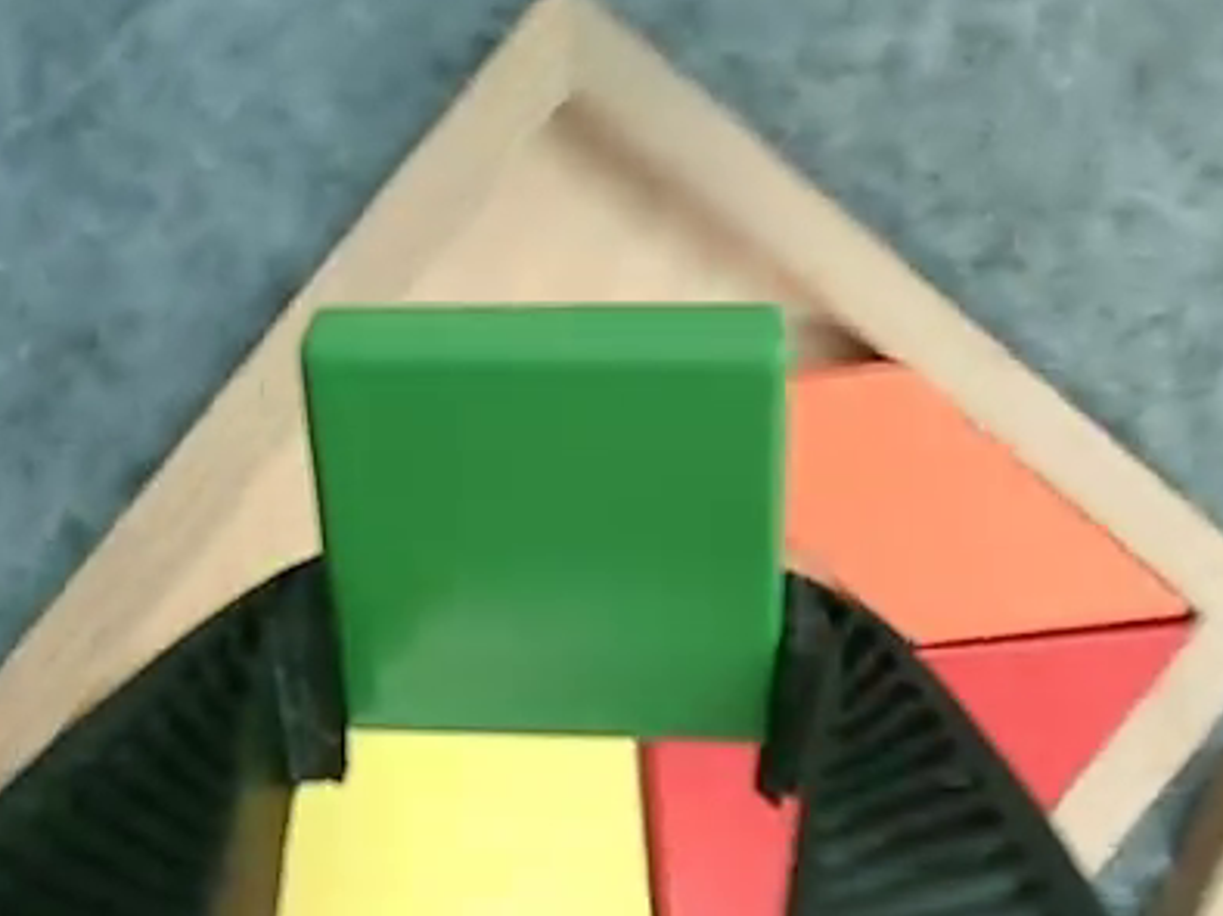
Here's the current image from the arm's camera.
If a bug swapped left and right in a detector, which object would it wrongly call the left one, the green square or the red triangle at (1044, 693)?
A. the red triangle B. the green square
A

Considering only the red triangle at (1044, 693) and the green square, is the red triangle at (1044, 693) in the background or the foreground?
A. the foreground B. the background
B

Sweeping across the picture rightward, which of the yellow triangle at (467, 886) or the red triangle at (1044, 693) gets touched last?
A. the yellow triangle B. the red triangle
B

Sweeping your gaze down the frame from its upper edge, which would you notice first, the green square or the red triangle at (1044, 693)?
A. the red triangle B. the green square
B

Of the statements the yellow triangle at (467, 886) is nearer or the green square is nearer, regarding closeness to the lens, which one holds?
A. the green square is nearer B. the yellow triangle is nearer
A

